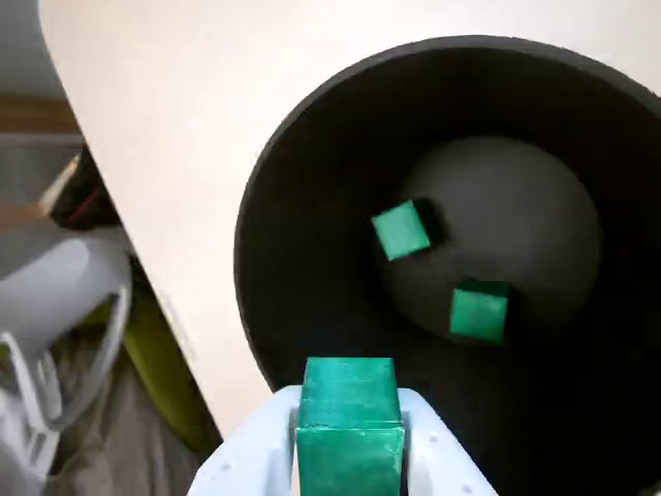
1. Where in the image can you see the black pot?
(294, 311)
